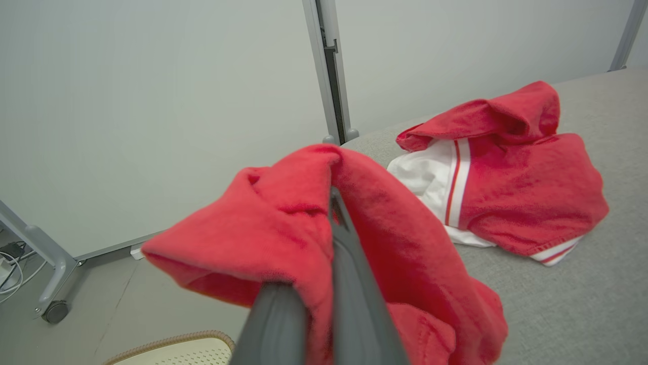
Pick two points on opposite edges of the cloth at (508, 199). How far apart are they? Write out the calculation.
Physical span ≈ 16.0 cm
Edges: (458, 106), (544, 263)
Span in the image = √((544 − 458)² + (263 − 106)²) = 179 px
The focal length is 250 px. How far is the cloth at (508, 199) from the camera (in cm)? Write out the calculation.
Depth = focal length × physical span ÷ span in the image = 250 × 16.0 ÷ 179 = 22.3 cm
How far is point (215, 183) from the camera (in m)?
0.769
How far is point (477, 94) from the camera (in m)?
0.783
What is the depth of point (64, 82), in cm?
54.1
